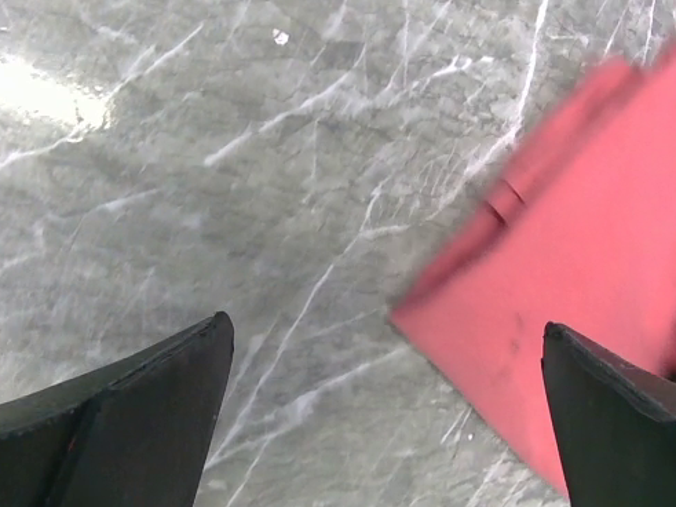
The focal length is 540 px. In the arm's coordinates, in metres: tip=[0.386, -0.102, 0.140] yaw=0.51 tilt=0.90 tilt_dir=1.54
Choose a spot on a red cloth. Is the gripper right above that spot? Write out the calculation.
Red cloth: pixel (596, 237)
Where the gripper would land: (251, 270)
Offset right in the picture ≈ 0.226 m
Offset up in the picture ≈ 0.007 m
Picture right, in the arm's axes = (cos(yaw), sin(yaw)) = (cos(0.51), sin(0.51)) = (0.873, 0.488)
Picture up, in the arm's axes = (-sin(yaw), cos(yaw)) = (-0.488, 0.873)
Move = offset right × picture right + offset up × picture up = 0.226 × (0.873, 0.488) + 0.007 × (-0.488, 0.873) = (0.194, 0.116) m
Goal = tip + move = (0.386, -0.102) + (0.194, 0.116) = (0.580, 0.014) m
Length of the move = √(0.194² + 0.116²) = 0.226 m
Lined up (within 0.02 m)? 0.226 ≥ 0.02, so no
